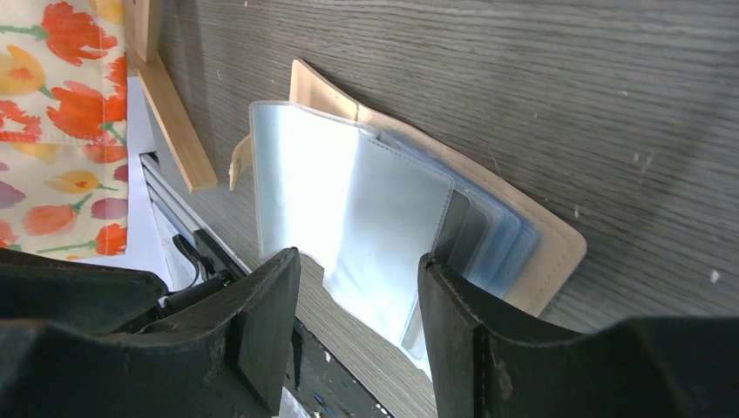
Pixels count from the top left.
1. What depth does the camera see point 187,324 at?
0.076 m
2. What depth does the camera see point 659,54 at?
0.086 m
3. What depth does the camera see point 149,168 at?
0.524 m
